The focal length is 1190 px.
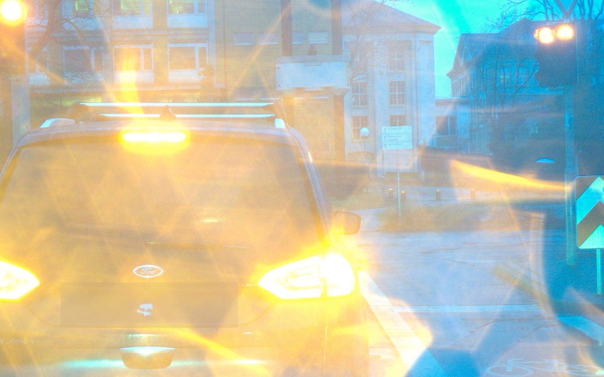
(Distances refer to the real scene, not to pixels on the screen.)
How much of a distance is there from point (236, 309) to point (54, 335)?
0.72m

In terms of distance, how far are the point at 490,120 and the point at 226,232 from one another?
323 inches

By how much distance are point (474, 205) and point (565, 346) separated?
1.73 m

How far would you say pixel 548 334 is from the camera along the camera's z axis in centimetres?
1242

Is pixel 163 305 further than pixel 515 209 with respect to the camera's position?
No

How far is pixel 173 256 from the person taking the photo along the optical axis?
4.73 m

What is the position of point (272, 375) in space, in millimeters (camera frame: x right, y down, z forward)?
(-115, 735, 4716)

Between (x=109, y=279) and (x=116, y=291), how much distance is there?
6cm

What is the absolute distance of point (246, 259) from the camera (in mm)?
4705

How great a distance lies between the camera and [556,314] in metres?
12.4

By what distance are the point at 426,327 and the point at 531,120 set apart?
243 centimetres

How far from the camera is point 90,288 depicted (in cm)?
475

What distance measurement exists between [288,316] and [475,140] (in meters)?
8.20

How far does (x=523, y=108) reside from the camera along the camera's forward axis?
41.2ft

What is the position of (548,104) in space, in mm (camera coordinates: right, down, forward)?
(2578, -878, 12523)

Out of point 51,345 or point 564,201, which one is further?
point 564,201

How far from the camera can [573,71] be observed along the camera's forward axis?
1246 cm

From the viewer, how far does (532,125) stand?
41.1ft

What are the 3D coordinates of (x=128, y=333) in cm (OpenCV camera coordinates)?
(-68, 56, 468)

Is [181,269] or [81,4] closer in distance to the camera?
[181,269]

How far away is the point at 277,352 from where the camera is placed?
15.4 ft
